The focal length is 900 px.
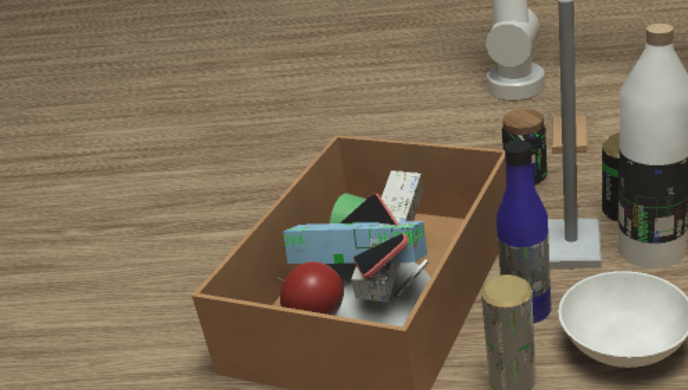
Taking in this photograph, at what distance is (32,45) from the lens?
219.3 cm

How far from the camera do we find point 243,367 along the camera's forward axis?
3.503 feet

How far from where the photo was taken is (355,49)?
74.80 inches

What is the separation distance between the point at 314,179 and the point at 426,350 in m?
0.36

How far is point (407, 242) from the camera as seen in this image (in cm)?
105.2

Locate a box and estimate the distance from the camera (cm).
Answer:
(351, 242), 109.8 cm

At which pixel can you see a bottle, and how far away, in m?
(655,154), 1.046 m

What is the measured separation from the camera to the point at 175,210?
4.737 feet

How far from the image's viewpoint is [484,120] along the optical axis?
1548mm

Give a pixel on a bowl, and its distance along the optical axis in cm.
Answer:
[626,318], 105.3 cm

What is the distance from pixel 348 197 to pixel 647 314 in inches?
16.60

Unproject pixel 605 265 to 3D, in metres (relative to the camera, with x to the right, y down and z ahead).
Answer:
(0.341, 0.092, 1.154)

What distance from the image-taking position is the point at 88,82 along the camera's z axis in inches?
76.65

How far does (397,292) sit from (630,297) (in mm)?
285

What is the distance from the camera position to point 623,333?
40.69 inches

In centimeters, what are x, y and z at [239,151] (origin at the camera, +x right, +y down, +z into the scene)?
(-17.8, -7.4, 158.0)

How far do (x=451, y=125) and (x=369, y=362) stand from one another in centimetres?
66.8
